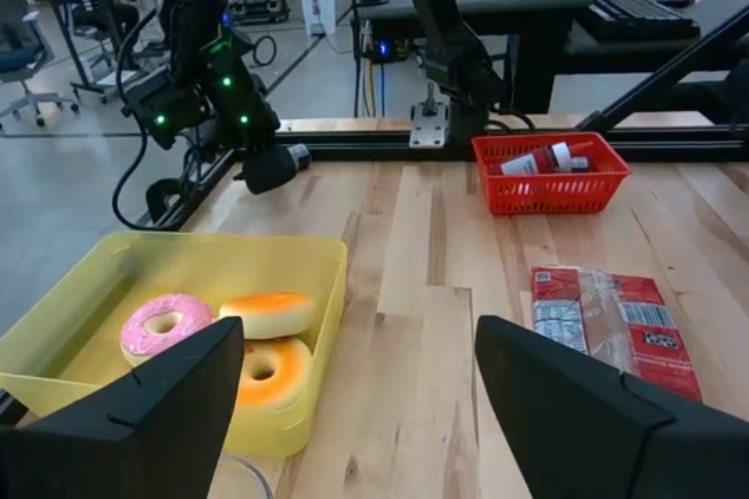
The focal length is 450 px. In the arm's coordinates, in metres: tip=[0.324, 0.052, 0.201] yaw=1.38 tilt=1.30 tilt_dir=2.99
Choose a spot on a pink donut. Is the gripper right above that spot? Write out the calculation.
Pink donut: at (162, 329)
Going straight down, the gripper lands: below the image
Error right in the image ≈ -0.179 m
Error up in the image ≈ 0.212 m
Image right, in the arm's axes = (cos(yaw), sin(yaw)) = (cos(1.38), sin(1.38)) = (0.190, 0.982)
Image up, in the arm's axes = (-sin(yaw), cos(yaw)) = (-0.982, 0.190)
Move = error right × image right + error up × image up = -0.179 × (0.190, 0.982) + 0.212 × (-0.982, 0.190) = (-0.242, -0.135) m
New position = tip + move = (0.324, 0.052) + (-0.242, -0.135) = (0.082, -0.083) m
Length of the move = √((-0.242)² + (-0.135)²) = 0.277 m
Lined up (within 0.02 m)? 0.277 ≥ 0.02, so no
